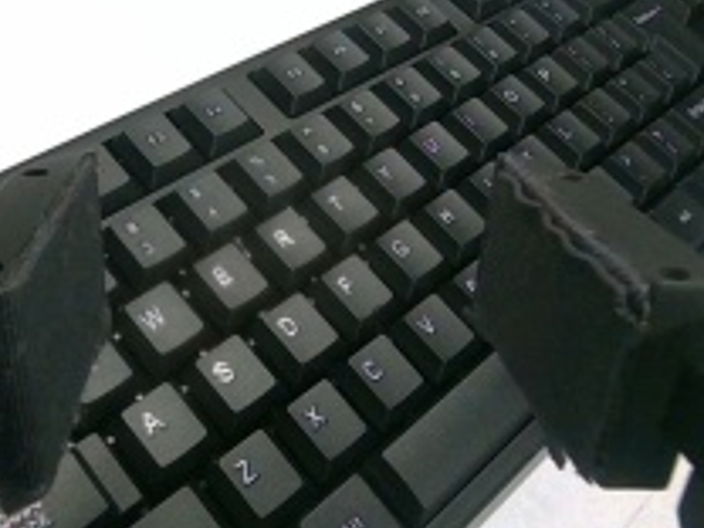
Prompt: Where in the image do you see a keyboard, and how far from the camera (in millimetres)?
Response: (407, 177), 197 mm

